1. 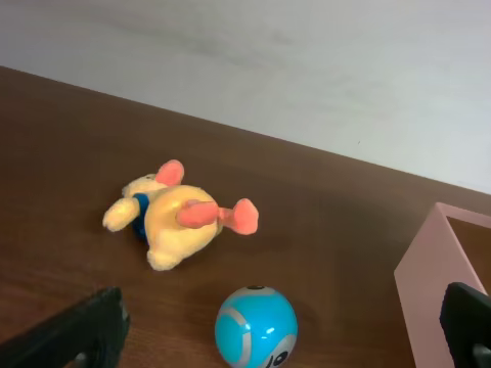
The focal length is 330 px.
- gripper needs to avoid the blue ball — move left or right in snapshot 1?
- right
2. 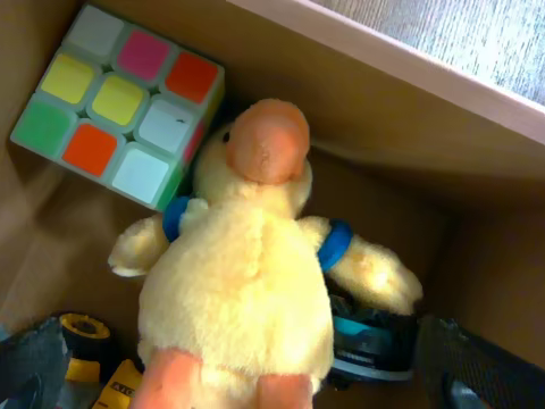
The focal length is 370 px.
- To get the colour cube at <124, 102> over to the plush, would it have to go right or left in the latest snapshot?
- right
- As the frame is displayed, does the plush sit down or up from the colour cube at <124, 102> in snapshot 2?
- down
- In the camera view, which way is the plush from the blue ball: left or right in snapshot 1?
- left
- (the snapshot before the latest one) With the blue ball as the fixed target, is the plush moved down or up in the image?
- down
